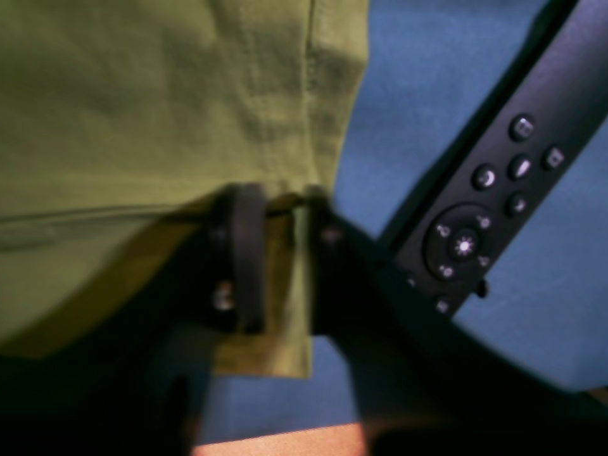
the dark remote control at (508, 183)-the spot at (7, 247) closer to camera - The spot at (7, 247).
which farther the spot at (591, 189) or the spot at (25, 206) - The spot at (591, 189).
front-most of the spot at (220, 188), the spot at (480, 277) - The spot at (220, 188).
direct distance the dark remote control at (508, 183)–the spot at (591, 189) - 5.4 centimeters.
the spot at (501, 311) camera range - 16.1 centimeters.
lens-to-spot at (52, 196) distance - 10.0 centimeters.
